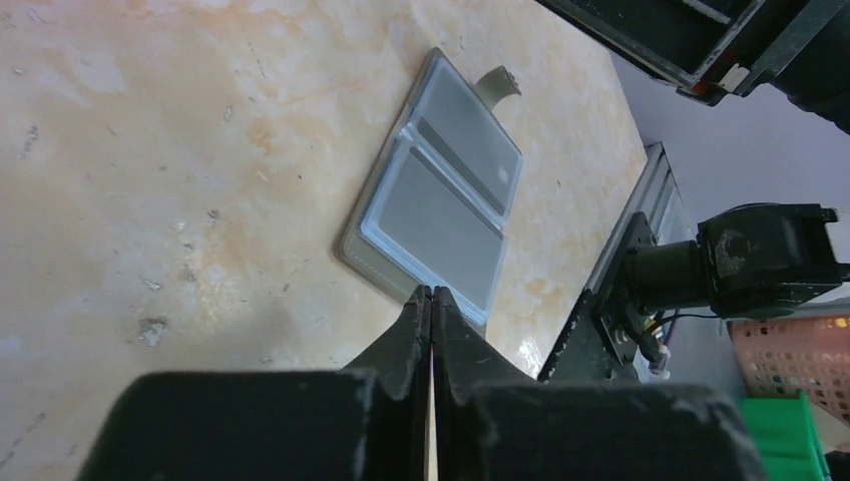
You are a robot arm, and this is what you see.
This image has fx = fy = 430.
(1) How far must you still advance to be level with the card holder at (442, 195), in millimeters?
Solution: 89 mm
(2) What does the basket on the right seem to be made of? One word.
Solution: Plastic
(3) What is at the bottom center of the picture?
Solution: It is a black two-fingered gripper.
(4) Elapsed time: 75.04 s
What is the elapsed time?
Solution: 75.04 seconds
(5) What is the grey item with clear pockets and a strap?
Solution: An open card holder or wallet
